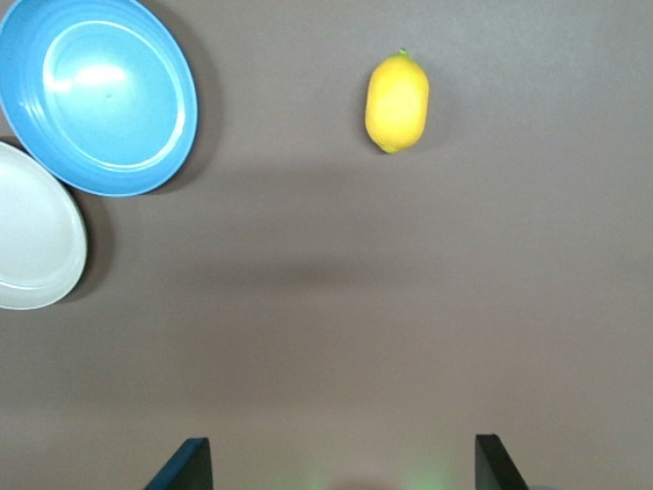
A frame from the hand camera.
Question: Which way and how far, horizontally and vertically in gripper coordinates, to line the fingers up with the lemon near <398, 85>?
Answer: 3.5 centimeters to the right, then 20.2 centimeters up

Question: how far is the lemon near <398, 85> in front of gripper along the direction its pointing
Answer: Roughly 25.6 centimeters

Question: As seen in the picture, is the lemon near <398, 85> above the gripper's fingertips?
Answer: Yes

